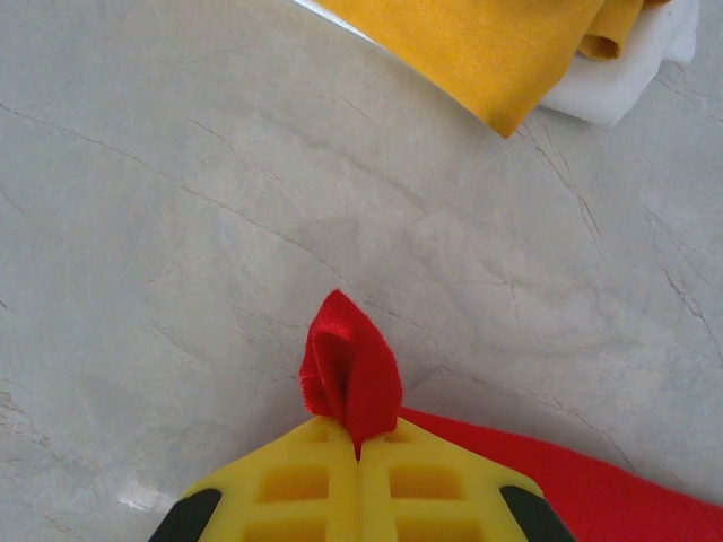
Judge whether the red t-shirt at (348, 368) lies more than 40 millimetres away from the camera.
Yes
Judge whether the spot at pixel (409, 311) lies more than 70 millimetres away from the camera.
Yes
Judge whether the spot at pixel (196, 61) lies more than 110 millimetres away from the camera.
Yes
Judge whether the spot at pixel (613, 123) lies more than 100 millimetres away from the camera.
Yes
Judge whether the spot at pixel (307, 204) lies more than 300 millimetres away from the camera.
No
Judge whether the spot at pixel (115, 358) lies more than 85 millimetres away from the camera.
Yes
